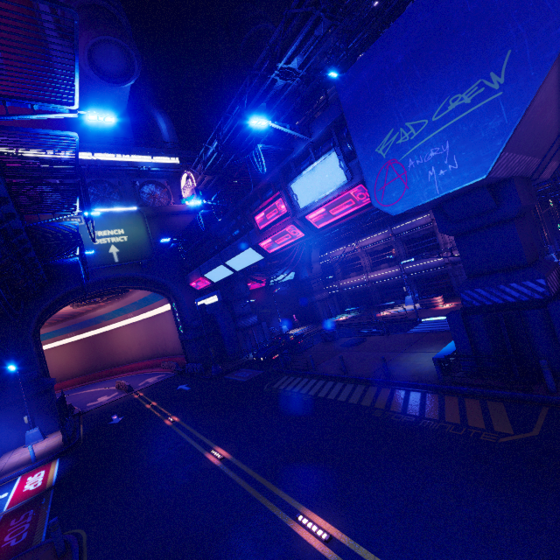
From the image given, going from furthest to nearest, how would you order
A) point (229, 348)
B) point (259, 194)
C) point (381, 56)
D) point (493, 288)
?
1. point (229, 348)
2. point (259, 194)
3. point (493, 288)
4. point (381, 56)

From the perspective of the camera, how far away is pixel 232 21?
45.9 m

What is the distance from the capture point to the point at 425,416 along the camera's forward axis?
10383mm

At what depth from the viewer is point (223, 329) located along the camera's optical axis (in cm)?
3027

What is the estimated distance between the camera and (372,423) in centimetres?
1095

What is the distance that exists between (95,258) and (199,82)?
38631 mm

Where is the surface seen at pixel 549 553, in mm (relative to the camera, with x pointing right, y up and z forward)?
(4956, -5020, 5141)

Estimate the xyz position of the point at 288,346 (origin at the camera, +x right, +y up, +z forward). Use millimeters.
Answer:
(782, -6294, 26328)

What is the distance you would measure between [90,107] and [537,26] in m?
47.5

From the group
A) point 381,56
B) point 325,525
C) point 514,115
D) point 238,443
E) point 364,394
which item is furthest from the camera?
point 364,394

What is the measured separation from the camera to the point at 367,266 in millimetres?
36719

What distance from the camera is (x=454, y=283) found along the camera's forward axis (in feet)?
95.1

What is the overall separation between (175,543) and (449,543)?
7.09 metres

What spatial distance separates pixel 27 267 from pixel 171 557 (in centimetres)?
1956

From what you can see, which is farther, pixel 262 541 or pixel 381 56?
pixel 381 56

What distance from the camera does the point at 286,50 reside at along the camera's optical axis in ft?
65.1

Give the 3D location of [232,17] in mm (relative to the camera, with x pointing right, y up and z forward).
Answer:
(-7802, 43021, 45812)

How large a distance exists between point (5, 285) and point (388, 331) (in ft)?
85.8

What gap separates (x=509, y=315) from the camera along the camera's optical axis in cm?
1067

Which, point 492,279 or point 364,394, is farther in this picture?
point 364,394

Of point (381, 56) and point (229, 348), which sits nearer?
point (381, 56)

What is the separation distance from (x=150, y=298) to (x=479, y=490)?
39521mm

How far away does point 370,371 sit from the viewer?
1580 cm
